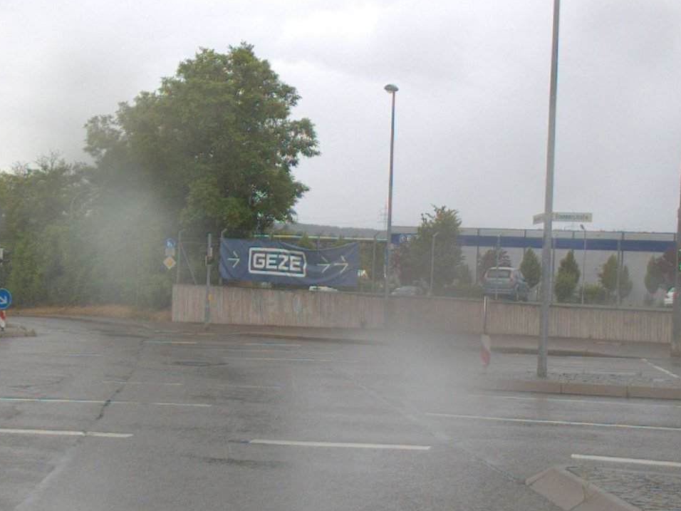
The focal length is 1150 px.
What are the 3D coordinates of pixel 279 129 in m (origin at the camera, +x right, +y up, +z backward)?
(-2.66, 5.22, -50.06)

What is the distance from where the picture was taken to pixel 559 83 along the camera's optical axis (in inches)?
786

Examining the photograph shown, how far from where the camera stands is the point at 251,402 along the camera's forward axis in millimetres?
15250

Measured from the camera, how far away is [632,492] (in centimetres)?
800

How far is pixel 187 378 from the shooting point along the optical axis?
63.6 feet

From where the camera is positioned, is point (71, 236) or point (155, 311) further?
point (71, 236)

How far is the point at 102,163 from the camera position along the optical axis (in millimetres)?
60761

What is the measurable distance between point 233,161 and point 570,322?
1781 centimetres

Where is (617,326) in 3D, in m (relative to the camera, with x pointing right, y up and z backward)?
(8.31, -2.05, -34.82)

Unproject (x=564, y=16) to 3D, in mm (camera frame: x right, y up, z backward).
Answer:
(3841, 3909, -19987)

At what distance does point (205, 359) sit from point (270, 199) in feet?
81.7

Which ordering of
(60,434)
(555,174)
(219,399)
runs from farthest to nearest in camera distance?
(555,174)
(219,399)
(60,434)

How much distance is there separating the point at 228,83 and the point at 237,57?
3.58 ft

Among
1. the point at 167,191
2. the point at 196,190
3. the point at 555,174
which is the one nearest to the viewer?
the point at 555,174

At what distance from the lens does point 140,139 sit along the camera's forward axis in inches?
1979

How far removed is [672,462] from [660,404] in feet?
20.4

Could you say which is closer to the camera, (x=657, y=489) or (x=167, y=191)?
(x=657, y=489)

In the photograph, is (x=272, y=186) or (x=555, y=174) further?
(x=272, y=186)

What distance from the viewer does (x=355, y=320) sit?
40515mm

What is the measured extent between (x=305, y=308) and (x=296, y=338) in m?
6.35

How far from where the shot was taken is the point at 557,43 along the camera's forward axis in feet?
65.2

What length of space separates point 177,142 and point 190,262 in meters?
5.00

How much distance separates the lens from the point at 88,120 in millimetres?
58142
